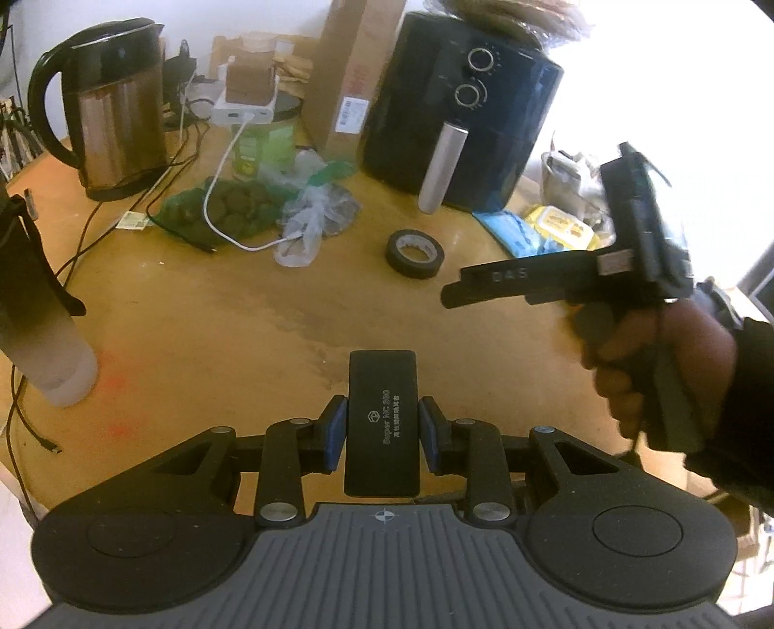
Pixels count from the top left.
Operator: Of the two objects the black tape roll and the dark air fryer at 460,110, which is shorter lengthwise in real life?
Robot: black tape roll
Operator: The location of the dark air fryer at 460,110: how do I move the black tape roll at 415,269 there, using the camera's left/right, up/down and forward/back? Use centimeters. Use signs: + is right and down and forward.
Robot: [+6.4, -21.6, -1.3]
